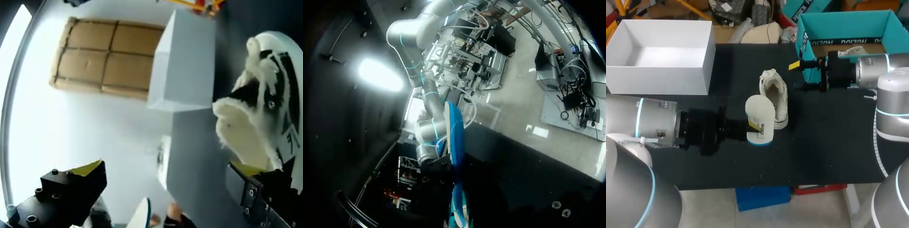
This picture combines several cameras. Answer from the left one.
Operator: From where the camera sits, does the shoe seen at (268, 108) lie nearer than pixel (208, 208)?
Robot: Yes
Operator: Give the depth of pixel (51, 96) relative to the camera. In meters, please. Just the number.
Robot: 1.55
Operator: Work out how far pixel (106, 74) is from the camera's viewpoint. In meters, please. Just the number.
Robot: 1.50
Operator: pixel (212, 48) or pixel (107, 38) nearer to camera
Robot: pixel (212, 48)
Operator: Please report the distance between the lens and pixel (105, 111). In meters, please. Just the number.
Robot: 1.62
Operator: For this image, determine the depth of pixel (80, 160). In meters, please. Just the number.
Robot: 1.55
